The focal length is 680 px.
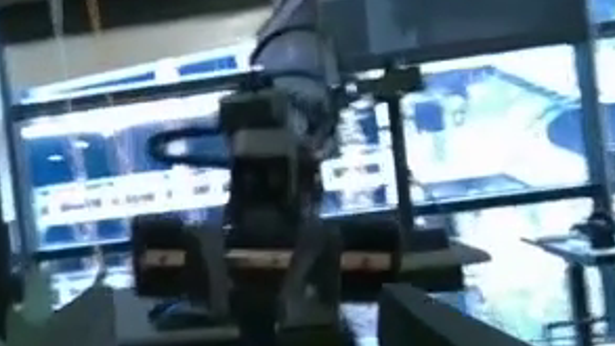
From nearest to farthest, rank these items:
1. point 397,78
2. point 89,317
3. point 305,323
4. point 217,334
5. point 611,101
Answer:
point 89,317 < point 305,323 < point 217,334 < point 397,78 < point 611,101

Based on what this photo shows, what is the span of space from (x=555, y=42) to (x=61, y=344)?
3512mm

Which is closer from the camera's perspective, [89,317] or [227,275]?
[89,317]

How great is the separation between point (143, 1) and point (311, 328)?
2.642 meters

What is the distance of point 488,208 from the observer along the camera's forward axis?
3375 mm

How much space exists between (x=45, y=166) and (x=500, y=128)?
2120mm

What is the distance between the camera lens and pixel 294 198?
497mm

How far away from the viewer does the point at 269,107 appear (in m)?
0.516

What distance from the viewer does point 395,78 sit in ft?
4.907

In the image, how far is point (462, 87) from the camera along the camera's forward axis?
10.989ft

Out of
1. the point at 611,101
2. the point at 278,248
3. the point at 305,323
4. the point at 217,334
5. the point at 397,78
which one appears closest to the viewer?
the point at 278,248

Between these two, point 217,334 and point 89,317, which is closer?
point 89,317

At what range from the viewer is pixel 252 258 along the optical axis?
0.476 m

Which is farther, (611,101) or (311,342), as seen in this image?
(611,101)

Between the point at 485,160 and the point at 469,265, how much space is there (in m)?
2.300

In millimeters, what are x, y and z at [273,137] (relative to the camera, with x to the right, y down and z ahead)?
(-27, -26, 513)

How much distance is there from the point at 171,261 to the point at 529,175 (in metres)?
3.112

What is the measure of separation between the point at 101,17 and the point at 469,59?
67.45 inches

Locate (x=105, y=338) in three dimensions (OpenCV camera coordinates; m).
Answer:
(-0.028, 0.023, 0.090)

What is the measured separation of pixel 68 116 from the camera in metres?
3.001

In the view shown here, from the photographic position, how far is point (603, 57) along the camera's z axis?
131.29 inches

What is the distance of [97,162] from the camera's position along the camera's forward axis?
9.868 feet

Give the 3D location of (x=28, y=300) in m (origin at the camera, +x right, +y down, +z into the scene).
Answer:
(-0.305, 0.141, 0.706)
